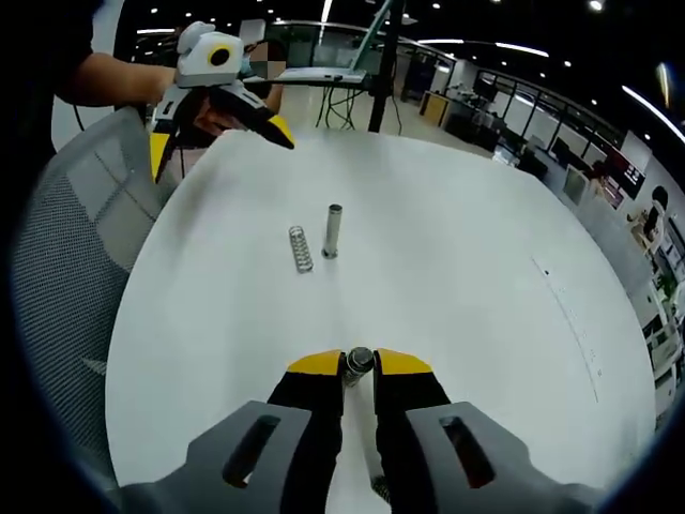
1. For this image, determine the depth of point (507, 274). Give it in centimetres. Roughly is fine. Don't use digits.
twenty-six centimetres
2. For this image, determine the depth of point (234, 224). Give it in centimetres. Roughly is fine. Don't use digits.
twenty-four centimetres
3. For this image, determine the depth of point (426, 92). Give it in centimetres. Roughly is fine. Don't use digits.
four hundred thirteen centimetres
4. For this image, determine the depth of point (243, 144). Give it in centimetres. Roughly is fine. Don't use digits.
forty centimetres
5. For this image, determine the depth of point (466, 136). Give it in centimetres. Roughly is fine. Don't use digits.
four hundred four centimetres
